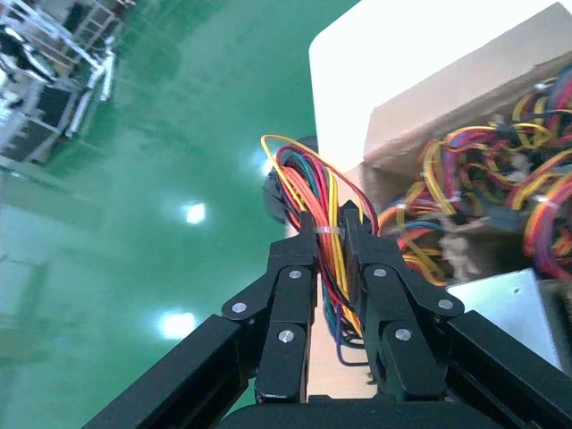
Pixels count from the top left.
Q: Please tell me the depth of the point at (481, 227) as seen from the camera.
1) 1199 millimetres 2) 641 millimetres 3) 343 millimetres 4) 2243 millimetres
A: 3) 343 millimetres
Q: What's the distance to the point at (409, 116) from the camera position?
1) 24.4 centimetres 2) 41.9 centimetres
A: 2) 41.9 centimetres
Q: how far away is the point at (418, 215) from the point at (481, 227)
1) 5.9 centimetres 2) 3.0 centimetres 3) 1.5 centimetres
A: 1) 5.9 centimetres
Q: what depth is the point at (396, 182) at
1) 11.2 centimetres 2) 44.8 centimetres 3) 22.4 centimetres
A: 2) 44.8 centimetres
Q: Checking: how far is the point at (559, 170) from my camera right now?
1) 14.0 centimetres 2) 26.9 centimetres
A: 2) 26.9 centimetres
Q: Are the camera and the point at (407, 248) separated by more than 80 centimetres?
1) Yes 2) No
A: 2) No
